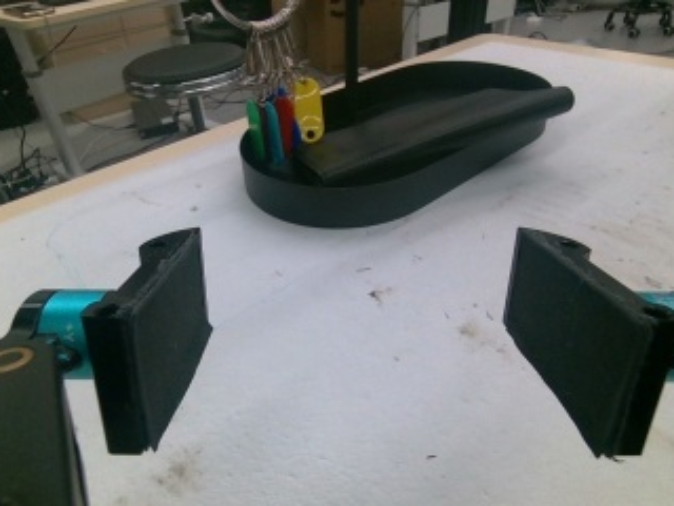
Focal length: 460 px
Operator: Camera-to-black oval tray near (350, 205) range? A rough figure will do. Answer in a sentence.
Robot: The black oval tray near (350, 205) appears at a camera distance of 29 cm.
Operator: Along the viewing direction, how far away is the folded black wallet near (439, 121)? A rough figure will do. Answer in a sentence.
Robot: Relative to the camera, the folded black wallet near (439, 121) sits at a depth of 32 cm.
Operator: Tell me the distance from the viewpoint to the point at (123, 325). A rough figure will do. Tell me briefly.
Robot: The point at (123, 325) is at a depth of 7 cm.
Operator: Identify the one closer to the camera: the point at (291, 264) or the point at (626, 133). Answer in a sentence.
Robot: Looking at the point at (291, 264) and the point at (626, 133), what sits nearer the lens is the point at (291, 264).
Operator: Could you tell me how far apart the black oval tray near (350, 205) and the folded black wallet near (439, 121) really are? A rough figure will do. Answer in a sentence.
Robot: The folded black wallet near (439, 121) lies at a distance from the black oval tray near (350, 205) of about 10 cm.
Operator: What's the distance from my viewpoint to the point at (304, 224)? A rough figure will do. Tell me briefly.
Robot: The point at (304, 224) sits 30 cm from the camera.
